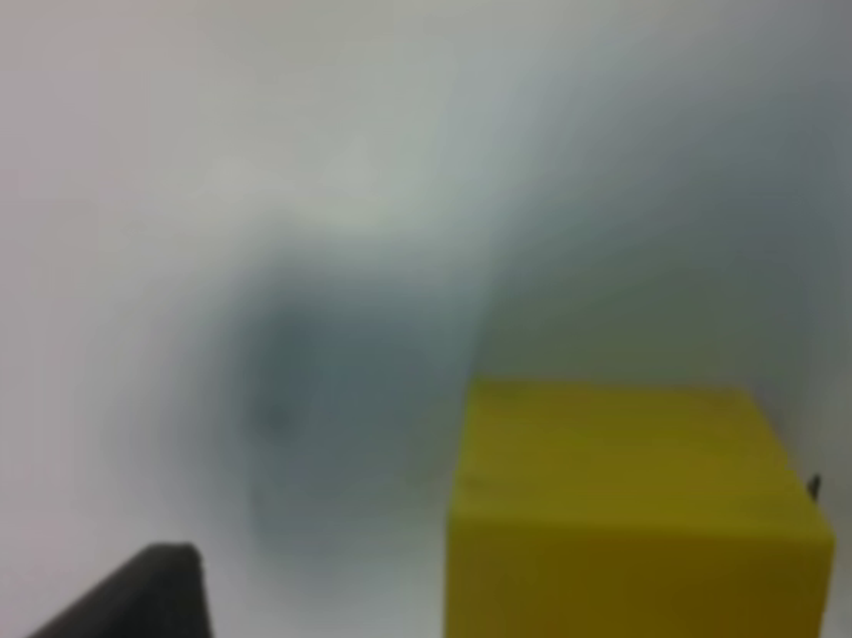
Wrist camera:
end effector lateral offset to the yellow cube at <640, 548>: Right by 0.012 meters.
